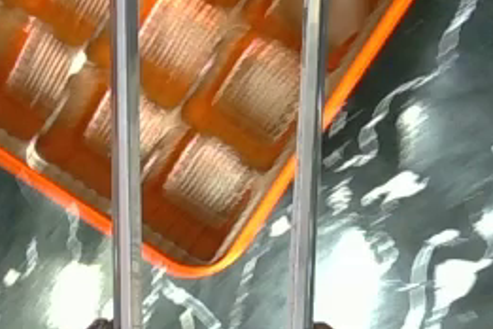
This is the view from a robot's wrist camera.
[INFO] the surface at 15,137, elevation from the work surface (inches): 1.9
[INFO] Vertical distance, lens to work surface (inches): 12.7
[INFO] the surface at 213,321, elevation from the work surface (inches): 0.0
